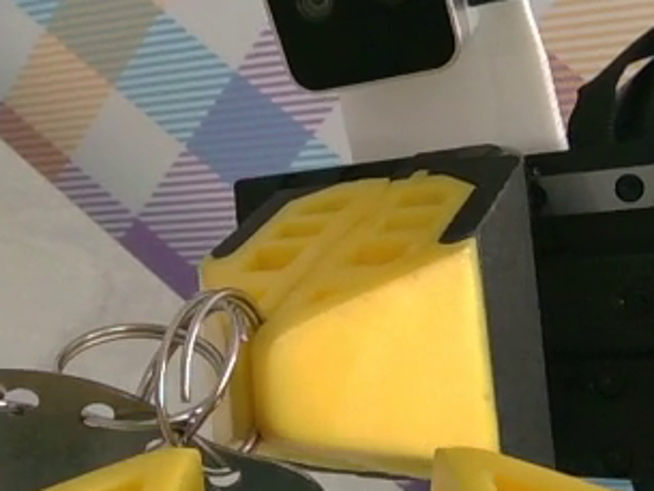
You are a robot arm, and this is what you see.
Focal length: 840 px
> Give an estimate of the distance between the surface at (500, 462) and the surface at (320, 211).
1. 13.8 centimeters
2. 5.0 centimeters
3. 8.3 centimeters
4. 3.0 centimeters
3
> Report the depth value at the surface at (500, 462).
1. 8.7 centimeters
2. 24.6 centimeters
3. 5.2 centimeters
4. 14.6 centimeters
1
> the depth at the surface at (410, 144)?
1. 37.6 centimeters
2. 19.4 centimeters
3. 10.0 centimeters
2
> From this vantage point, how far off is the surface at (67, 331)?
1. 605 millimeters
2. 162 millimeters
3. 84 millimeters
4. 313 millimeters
1
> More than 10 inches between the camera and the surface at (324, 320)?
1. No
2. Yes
1
